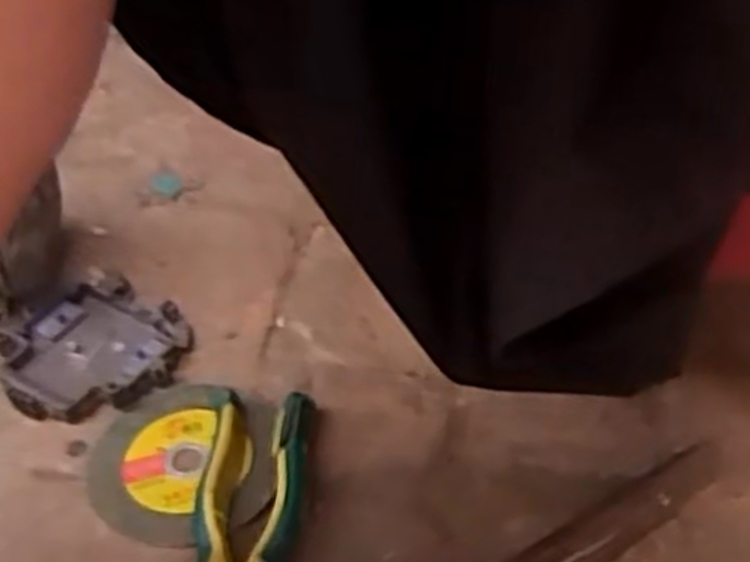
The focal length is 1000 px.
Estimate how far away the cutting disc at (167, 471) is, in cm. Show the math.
Opposite edges: (84, 467), (273, 467)
Actual span ≈ 10.2 cm
Span in pixels = 273 - 84 = 189 px
Distance = focal length × actual span / span in pixels = 1000 × 10.2 / 189 = 54.0 cm
